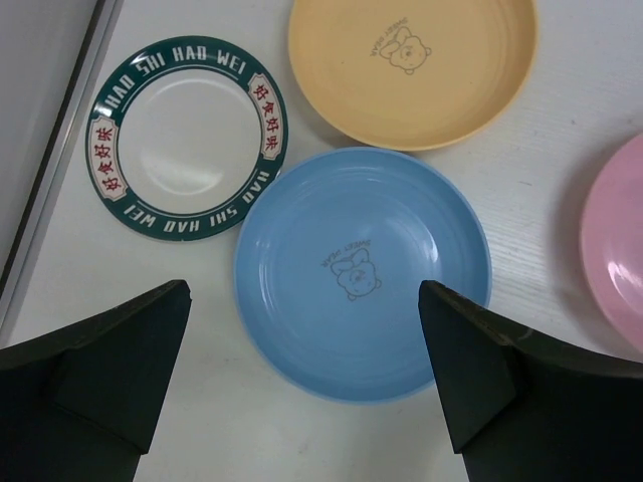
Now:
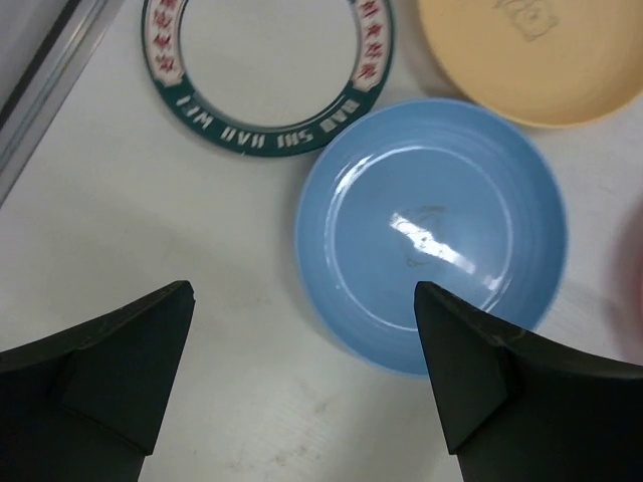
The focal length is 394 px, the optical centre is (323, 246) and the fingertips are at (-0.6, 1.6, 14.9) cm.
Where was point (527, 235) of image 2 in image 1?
[453, 245]
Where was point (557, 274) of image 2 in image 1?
[486, 276]
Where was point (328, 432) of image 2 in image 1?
[316, 469]
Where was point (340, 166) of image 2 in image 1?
[263, 229]
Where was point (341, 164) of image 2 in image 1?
[263, 227]
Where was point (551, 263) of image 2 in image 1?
[479, 266]
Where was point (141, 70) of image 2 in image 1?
[95, 193]
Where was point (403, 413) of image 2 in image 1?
[384, 438]
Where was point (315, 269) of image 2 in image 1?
[265, 326]
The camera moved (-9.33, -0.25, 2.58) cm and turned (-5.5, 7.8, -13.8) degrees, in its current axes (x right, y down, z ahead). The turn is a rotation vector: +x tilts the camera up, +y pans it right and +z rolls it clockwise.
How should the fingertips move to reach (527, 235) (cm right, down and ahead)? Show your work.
Same point in image 1: (453, 245)
Lens distortion: small
With the camera's turn undone = (453, 245) rotated by (5.5, -7.8, 13.8) degrees = (397, 232)
Shift in x = 397 - 527 = -130 px
Pixels from centre = 397 - 323 = 74 px
Depth = (focal length · move right - pixels from centre · move ahead) / shift = (394 · (-9.33) - 74 · 2.58) / (-130) = (-3676.02 - 190.92) / (-130) = -3866.94 / (-130) = 29.7 cm
Right of the camera ≈ 15.5 cm
Down from the camera ≈ -0.8 cm
From the fingertips = (right, down, depth) - fingertips = (15.5, -0.8, 29.7) - (-0.6, 1.6, 14.9) = (16.1, -2.4, 14.8) cm
If I closed now, would that point be between the fingertips? no
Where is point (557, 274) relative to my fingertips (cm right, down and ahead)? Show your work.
Same point in image 1: (486, 276)
Lens distortion: small
With the camera's turn undone = (486, 276) rotated by (5.5, -7.8, 13.8) degrees = (419, 268)
Shift in x = 419 - 557 = -138 px
Pixels from centre = 419 - 323 = 96 px
Depth = (focal length · move right - pixels from centre · move ahead) / shift = (394 · (-9.33) - 96 · 2.58) / (-138) = (-3676.02 - 247.68) / (-138) = -3923.7 / (-138) = 28.4 cm
Right of the camera = (x - centre x) · depth / focal length = (557 - 323) · 28.4 / 394 = 16.9 cm
Down from the camera = (y - centre y) · depth / focal length = (274 - 246) · 28.4 / 394 = 2.0 cm
From the fingertips = (right, down, depth) - fingertips = (16.9, 2.0, 28.4) - (-0.6, 1.6, 14.9) = (17.5, 0.4, 13.5) cm
If I closed now, would that point be between the fingertips? no
